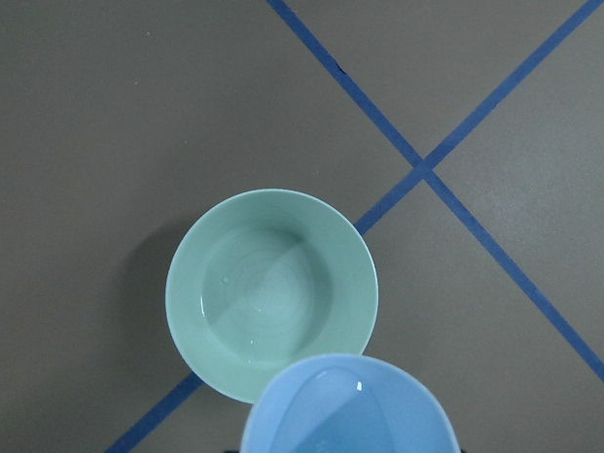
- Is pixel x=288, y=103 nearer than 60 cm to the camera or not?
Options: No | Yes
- Yes
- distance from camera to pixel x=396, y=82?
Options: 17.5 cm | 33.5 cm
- 33.5 cm
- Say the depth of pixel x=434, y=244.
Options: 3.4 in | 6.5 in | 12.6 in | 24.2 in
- 12.6 in
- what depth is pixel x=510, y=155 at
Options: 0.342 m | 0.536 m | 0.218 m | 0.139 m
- 0.342 m
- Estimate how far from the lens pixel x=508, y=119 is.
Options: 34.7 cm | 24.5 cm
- 34.7 cm
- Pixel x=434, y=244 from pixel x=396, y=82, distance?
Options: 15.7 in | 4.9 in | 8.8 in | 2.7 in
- 4.9 in
